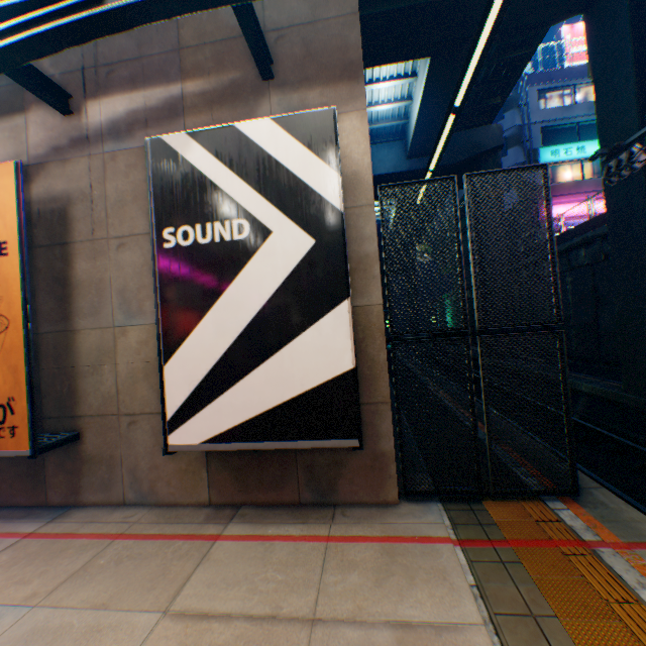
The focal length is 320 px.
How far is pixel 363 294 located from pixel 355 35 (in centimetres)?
402

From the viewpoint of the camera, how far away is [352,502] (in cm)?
492

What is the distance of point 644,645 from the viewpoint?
2.56 meters

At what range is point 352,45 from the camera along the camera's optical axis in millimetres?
5016

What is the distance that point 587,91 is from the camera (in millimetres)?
25688

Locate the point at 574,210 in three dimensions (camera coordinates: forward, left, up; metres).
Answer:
(25.20, -19.65, 8.78)

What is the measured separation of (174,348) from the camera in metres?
4.42

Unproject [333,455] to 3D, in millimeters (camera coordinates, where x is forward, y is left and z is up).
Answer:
(4969, -163, -2042)

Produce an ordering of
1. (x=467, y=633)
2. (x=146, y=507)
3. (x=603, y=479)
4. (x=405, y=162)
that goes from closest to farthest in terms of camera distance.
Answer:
1. (x=467, y=633)
2. (x=146, y=507)
3. (x=603, y=479)
4. (x=405, y=162)

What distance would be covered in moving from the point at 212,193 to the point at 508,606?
5.62m

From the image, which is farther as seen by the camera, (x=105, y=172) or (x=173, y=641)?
(x=105, y=172)

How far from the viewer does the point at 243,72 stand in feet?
17.2

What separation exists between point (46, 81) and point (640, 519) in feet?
35.3

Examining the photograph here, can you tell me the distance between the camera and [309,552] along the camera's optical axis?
3.91 meters

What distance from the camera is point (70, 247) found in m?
5.64

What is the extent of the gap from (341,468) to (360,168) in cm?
463

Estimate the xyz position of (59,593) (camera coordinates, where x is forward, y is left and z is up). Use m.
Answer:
(3.57, 2.91, -2.98)

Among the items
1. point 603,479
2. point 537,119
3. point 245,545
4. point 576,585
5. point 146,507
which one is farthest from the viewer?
point 537,119

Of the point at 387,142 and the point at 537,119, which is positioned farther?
the point at 537,119

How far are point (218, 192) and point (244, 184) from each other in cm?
38

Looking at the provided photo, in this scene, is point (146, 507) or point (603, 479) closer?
point (146, 507)

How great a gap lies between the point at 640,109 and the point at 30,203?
1495 centimetres

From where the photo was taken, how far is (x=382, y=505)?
4824 mm
